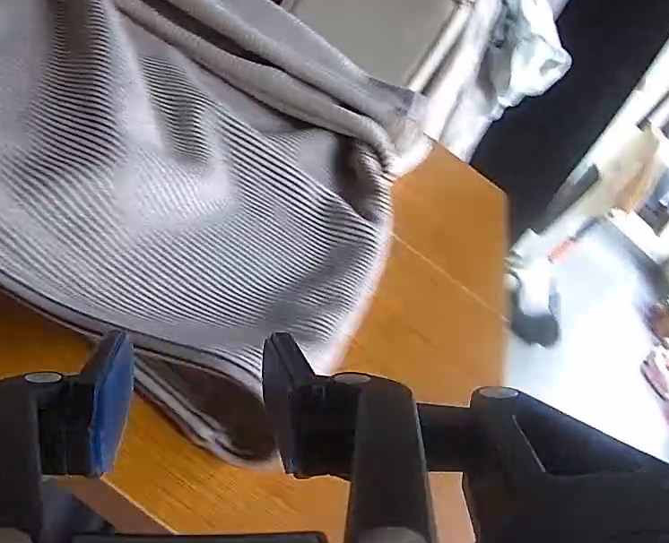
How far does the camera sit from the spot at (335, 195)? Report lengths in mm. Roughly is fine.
363
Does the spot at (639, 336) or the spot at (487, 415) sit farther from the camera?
spot at (639, 336)
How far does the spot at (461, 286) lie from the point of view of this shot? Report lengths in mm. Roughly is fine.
420
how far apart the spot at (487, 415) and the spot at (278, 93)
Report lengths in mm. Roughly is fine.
356
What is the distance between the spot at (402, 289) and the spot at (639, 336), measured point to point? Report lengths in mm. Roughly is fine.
2624
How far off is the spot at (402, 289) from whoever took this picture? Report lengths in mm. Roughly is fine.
367
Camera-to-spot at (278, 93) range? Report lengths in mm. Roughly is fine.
417
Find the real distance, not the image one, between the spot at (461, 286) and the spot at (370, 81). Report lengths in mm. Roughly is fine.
169
